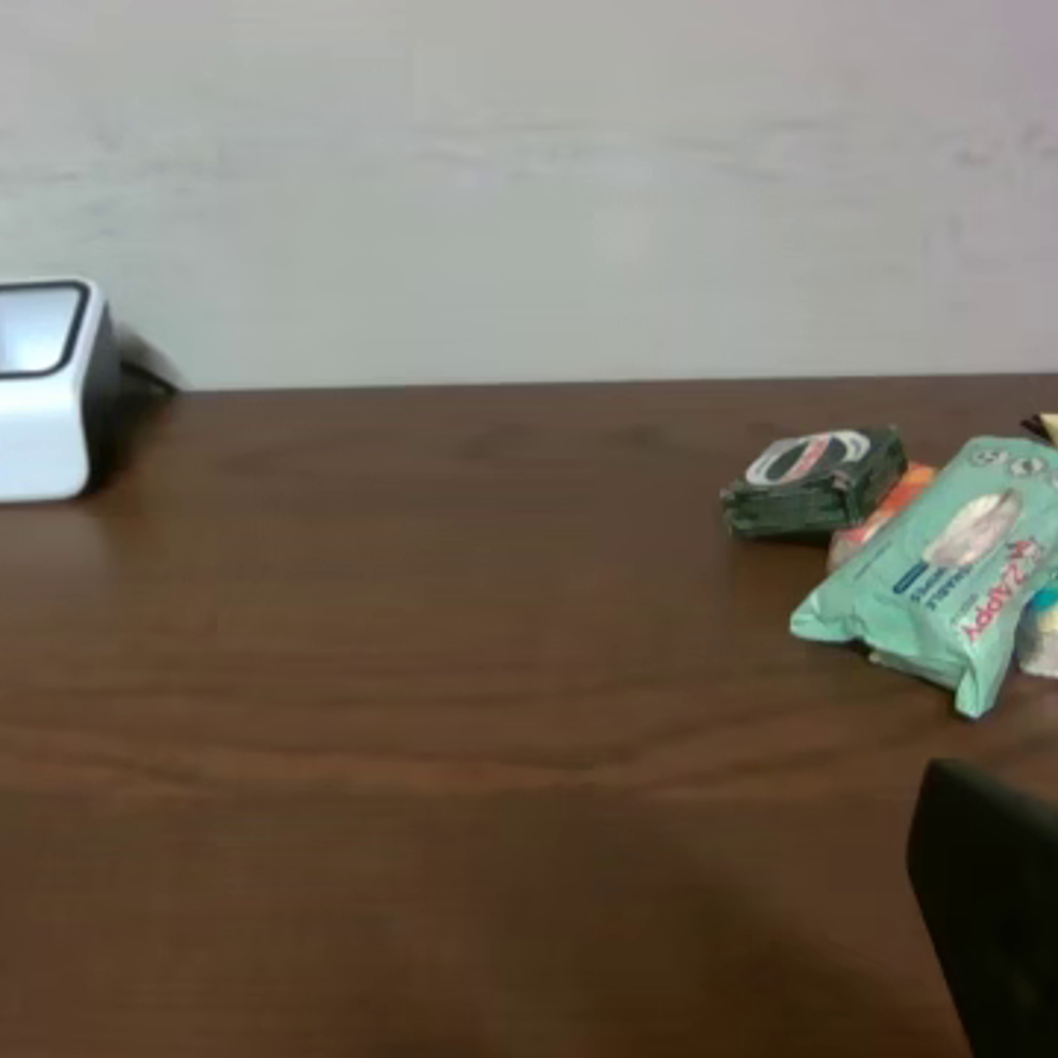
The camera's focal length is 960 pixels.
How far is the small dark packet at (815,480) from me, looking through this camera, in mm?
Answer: 415 millimetres or so.
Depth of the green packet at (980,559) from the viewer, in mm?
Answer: The camera is 348 millimetres from the green packet at (980,559).
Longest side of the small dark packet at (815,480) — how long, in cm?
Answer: I'd put the small dark packet at (815,480) at 8.0 centimetres.
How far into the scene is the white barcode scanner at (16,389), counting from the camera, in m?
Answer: The white barcode scanner at (16,389) sits about 0.478 metres away.
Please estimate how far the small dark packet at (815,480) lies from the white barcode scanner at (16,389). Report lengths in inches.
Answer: 15.1 inches or so.
